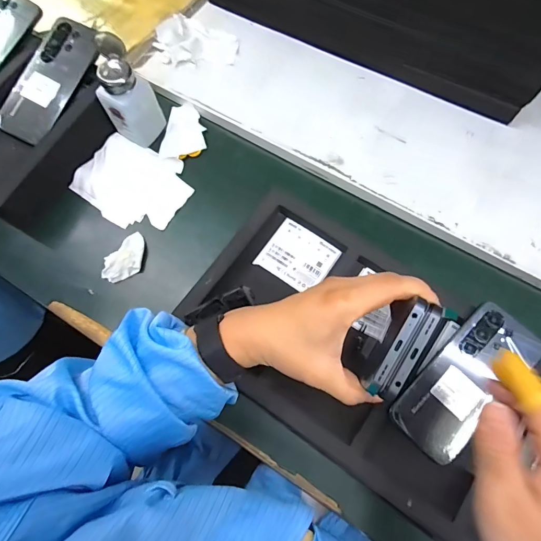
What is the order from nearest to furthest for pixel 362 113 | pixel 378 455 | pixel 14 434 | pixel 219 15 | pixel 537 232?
pixel 14 434, pixel 378 455, pixel 537 232, pixel 362 113, pixel 219 15

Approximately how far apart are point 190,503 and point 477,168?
0.498 meters

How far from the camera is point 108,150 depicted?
50.9 cm

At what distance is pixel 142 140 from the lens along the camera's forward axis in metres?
0.506

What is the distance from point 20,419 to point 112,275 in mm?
220

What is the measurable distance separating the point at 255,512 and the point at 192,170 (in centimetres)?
40.7

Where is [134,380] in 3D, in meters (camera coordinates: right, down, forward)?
(-0.106, 0.086, 0.288)

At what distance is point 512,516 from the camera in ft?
0.663

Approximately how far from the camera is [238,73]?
0.538 m

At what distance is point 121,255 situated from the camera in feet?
1.481

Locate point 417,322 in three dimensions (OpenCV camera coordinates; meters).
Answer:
(0.101, 0.036, 0.250)

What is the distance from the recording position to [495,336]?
15.32 inches

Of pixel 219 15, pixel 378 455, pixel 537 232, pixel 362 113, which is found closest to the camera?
pixel 378 455

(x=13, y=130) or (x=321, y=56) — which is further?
(x=321, y=56)

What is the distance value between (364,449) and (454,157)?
15.08 inches

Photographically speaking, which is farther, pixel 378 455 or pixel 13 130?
pixel 13 130

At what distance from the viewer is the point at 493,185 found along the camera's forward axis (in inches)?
18.60

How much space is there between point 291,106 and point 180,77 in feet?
0.554

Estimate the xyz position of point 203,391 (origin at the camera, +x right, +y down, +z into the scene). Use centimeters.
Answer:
(-5.4, 9.8, 29.8)

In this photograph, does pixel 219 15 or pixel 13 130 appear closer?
pixel 13 130

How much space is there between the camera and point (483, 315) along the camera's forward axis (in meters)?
0.395

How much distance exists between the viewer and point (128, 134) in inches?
19.72

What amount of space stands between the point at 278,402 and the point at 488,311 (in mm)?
247
